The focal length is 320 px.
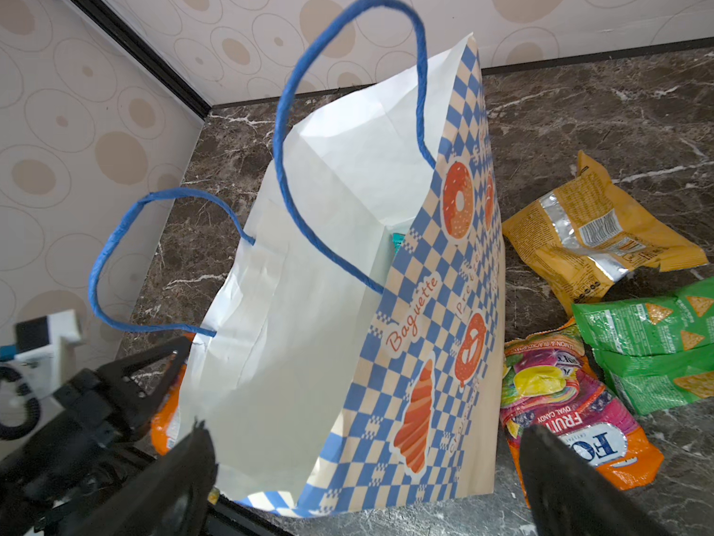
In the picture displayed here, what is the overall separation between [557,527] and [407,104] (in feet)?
0.786

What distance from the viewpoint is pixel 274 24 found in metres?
0.592

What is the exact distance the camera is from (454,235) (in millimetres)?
191

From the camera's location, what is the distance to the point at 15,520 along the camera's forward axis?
259mm

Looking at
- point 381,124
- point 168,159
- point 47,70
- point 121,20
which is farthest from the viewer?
point 168,159

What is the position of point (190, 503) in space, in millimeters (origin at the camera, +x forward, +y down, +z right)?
(85, 58, -43)

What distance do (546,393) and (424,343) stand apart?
243 millimetres

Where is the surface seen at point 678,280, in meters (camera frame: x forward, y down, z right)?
(0.349, 0.013, 0.370)

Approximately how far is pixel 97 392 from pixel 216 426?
0.458ft

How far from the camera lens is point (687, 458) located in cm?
30.7

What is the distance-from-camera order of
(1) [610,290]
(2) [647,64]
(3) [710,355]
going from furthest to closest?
(2) [647,64] → (1) [610,290] → (3) [710,355]

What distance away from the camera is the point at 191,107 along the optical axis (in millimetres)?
826

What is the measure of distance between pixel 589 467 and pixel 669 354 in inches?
12.88

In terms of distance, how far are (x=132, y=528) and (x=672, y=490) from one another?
1.509ft

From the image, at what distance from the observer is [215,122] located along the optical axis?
0.795m

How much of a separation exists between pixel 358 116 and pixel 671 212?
401 mm

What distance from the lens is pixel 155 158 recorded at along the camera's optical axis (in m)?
0.781

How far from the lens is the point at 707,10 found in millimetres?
403

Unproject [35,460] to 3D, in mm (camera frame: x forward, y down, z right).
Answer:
(273, 148, -265)

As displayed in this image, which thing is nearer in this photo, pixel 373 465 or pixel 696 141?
pixel 373 465

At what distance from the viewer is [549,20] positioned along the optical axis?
1.536 feet

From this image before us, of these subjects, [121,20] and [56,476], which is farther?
[121,20]

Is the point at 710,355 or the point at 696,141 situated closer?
the point at 710,355
